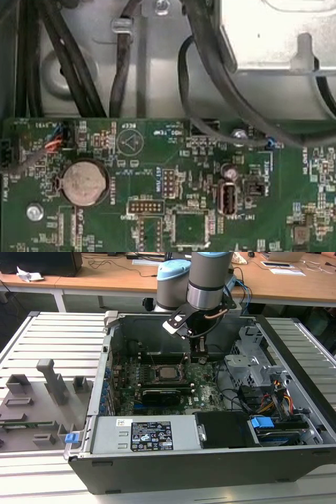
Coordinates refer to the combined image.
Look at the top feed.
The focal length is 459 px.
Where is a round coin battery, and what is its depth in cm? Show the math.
Position in the image: (84, 183)
Edges: (67, 164), (101, 199)
Apparent size = √((101 − 67)² + (199 − 164)²) = 49 px
Actual size ≈ 2.2 cm
Distance = focal length × actual size ÷ apparent size = 459 × 2.2 ÷ 49 = 20.6 cm
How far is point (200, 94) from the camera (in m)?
0.226
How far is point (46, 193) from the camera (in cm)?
21.2
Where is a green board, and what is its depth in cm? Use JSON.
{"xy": [266, 235], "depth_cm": 21.0}
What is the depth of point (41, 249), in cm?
21.2
